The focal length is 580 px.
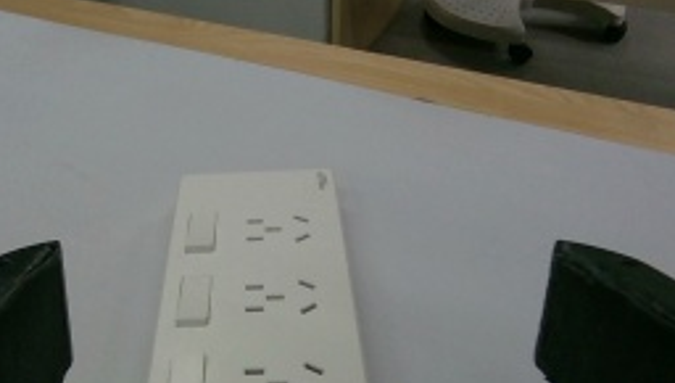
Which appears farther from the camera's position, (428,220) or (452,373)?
(428,220)

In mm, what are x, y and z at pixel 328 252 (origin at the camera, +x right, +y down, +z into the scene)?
(-5, 29, 271)

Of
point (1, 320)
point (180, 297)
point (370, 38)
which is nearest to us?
point (1, 320)

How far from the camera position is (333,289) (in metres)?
0.253

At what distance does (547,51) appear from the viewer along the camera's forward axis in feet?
6.326

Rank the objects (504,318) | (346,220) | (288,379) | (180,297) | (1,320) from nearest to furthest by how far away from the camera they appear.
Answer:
1. (1,320)
2. (288,379)
3. (180,297)
4. (504,318)
5. (346,220)

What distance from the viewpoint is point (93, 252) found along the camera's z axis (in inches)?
11.65

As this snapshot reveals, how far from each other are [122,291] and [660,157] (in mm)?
331

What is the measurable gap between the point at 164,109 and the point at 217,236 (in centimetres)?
17.3

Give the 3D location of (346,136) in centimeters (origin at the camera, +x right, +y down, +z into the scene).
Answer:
(0.5, -3.7, 39.2)

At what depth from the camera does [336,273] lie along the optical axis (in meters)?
0.261

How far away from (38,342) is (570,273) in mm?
80

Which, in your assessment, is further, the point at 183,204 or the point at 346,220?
the point at 346,220

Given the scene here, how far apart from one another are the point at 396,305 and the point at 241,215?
0.088 metres

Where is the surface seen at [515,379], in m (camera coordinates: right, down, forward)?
(0.075, 0.080, 0.252)

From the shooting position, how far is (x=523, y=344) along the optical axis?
0.267 metres

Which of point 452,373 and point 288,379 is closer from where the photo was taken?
point 288,379

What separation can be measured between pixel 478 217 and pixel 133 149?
22.1cm

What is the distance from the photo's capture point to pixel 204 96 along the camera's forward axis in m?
0.429

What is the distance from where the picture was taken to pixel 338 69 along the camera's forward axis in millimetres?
508

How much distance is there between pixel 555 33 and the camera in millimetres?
2045

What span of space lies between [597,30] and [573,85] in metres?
0.413

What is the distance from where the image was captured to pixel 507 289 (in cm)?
29.3
